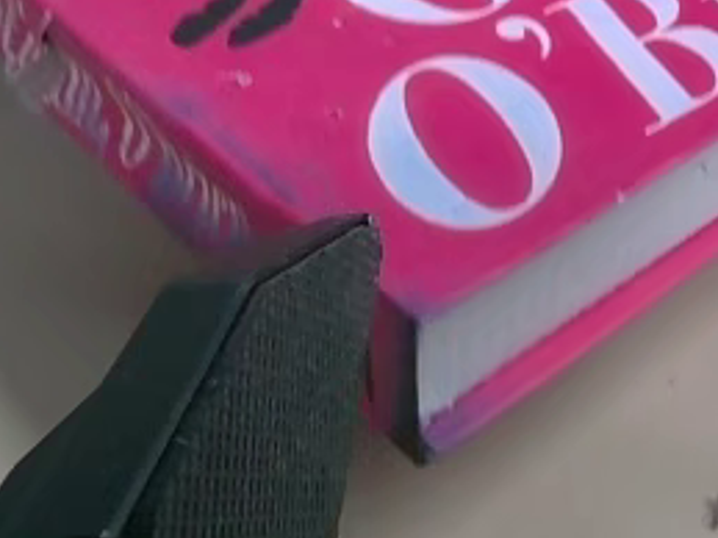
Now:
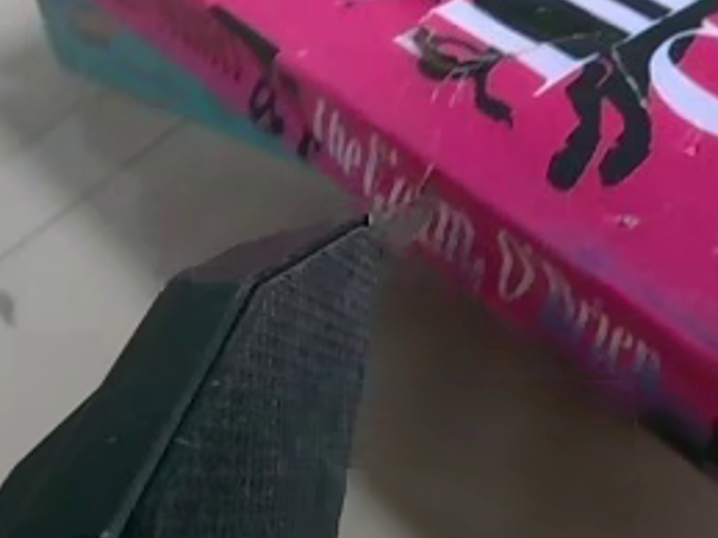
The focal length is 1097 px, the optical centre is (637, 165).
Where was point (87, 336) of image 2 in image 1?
out of view
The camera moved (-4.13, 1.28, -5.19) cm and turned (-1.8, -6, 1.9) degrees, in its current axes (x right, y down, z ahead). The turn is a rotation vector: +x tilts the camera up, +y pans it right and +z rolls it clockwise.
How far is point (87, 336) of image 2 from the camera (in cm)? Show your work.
In image 1: out of view, so can't triangulate
Estimated depth ~ 21.5 cm
